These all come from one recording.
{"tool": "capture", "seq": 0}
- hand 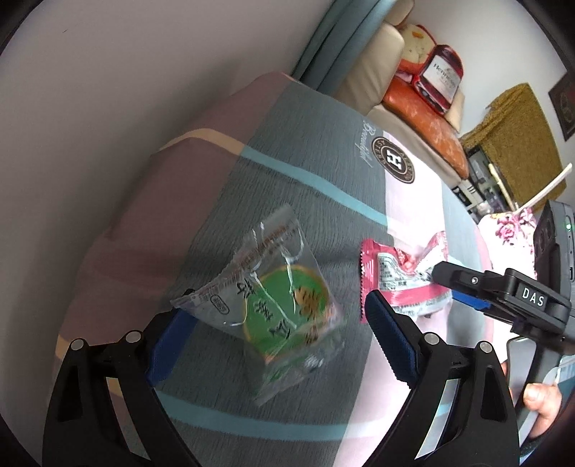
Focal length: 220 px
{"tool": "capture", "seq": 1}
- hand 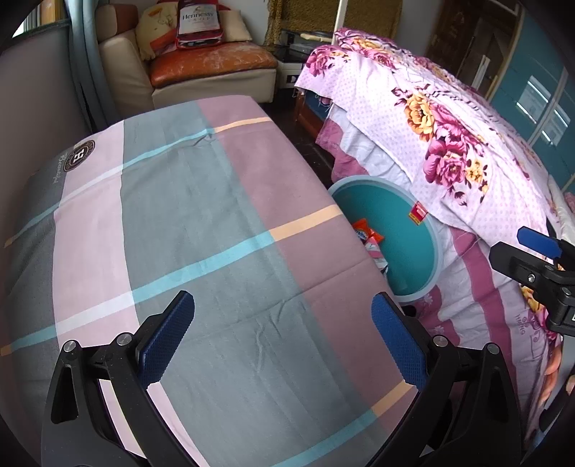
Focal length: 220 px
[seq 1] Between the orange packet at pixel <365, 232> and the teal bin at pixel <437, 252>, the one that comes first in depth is the teal bin.
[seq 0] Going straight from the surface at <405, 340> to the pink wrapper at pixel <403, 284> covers 9.9 cm.
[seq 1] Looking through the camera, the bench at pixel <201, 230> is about 22.3 cm away.
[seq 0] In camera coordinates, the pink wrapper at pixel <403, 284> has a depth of 15.4 cm.
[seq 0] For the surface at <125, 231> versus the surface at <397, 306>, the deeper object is the surface at <397, 306>.
